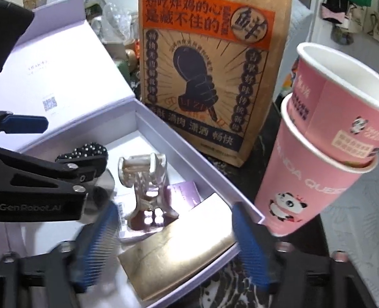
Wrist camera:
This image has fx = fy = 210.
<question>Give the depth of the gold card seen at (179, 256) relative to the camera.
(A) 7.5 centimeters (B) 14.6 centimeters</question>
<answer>(B)</answer>
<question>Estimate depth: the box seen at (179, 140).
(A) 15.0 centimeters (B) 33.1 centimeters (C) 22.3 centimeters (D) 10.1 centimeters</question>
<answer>(C)</answer>
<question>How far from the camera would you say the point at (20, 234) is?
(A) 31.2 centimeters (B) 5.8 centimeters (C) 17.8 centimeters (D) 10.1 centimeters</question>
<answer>(C)</answer>
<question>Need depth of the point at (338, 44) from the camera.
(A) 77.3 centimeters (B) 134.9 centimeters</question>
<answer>(B)</answer>
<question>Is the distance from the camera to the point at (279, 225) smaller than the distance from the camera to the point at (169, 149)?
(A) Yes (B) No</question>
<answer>(A)</answer>
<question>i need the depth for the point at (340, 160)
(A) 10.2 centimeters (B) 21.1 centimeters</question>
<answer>(A)</answer>
